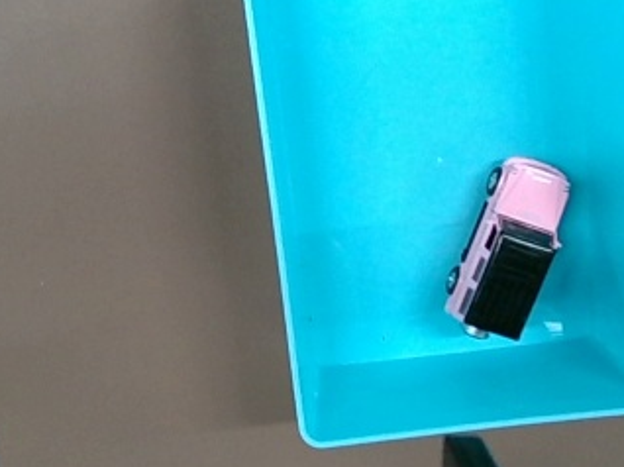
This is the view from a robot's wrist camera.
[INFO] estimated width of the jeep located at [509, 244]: 5.4 centimetres
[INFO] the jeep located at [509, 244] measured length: 12.6 centimetres
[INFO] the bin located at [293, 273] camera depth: 49.4 centimetres
